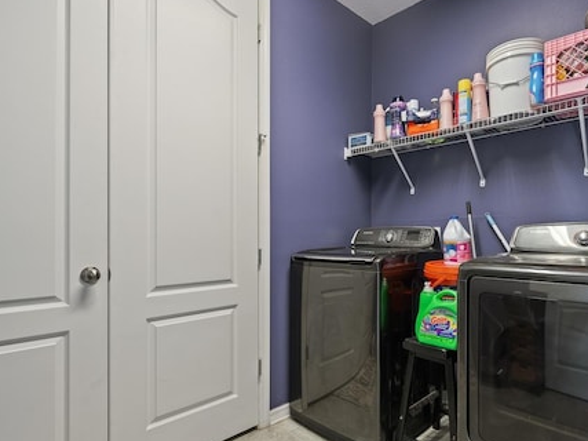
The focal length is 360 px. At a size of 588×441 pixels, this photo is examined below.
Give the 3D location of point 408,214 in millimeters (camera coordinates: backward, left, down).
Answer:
(-2391, -798, -40)

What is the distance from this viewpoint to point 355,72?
2.60 metres

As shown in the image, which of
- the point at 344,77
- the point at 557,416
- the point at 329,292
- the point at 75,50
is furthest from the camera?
the point at 344,77

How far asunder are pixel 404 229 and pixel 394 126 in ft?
2.13

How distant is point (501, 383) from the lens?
3.84 feet

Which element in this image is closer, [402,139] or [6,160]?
[6,160]

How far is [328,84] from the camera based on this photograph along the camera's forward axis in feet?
7.94

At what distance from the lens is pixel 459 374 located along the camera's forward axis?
128 centimetres

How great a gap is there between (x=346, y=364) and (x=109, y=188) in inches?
52.5

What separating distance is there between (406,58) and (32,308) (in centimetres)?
249

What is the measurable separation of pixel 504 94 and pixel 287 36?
1299 millimetres

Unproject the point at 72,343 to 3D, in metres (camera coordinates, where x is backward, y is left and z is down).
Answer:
(-1.51, 0.84, 0.48)

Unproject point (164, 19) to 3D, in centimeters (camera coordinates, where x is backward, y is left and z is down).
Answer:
(-178, 57, -91)

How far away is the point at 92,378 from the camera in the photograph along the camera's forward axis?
1.54m

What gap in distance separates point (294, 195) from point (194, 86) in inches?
30.7

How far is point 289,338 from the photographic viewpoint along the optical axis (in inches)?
84.8

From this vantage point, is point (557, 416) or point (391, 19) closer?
point (557, 416)

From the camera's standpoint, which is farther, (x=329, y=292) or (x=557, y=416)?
(x=329, y=292)

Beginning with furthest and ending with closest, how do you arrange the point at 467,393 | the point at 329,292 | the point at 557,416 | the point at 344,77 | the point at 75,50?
the point at 344,77, the point at 329,292, the point at 75,50, the point at 467,393, the point at 557,416

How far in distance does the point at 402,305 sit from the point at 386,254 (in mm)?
269

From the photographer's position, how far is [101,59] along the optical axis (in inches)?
63.7

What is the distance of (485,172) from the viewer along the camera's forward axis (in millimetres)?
2004

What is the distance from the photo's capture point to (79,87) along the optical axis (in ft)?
5.14
